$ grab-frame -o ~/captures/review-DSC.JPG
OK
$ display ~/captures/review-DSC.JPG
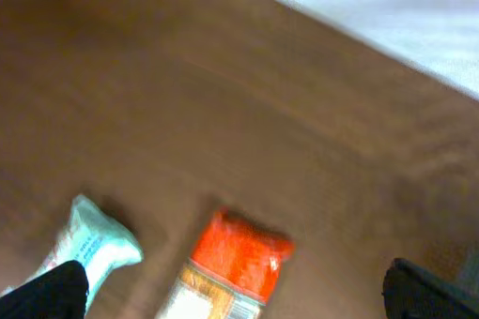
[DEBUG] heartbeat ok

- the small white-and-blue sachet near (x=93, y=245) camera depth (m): 0.276
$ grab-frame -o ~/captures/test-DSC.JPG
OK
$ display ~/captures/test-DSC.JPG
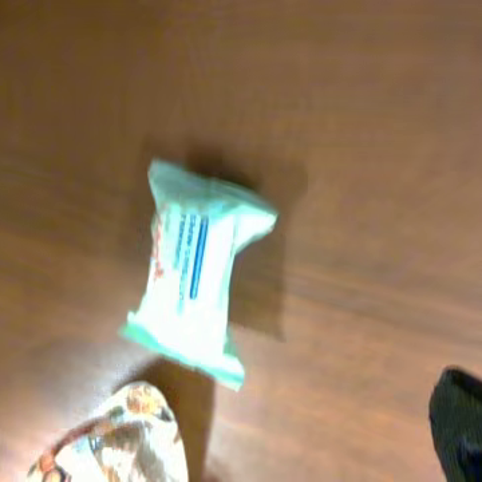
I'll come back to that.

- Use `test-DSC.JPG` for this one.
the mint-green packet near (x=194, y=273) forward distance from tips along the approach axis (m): 0.145
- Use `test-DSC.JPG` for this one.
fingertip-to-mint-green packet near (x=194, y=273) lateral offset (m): 0.016 left
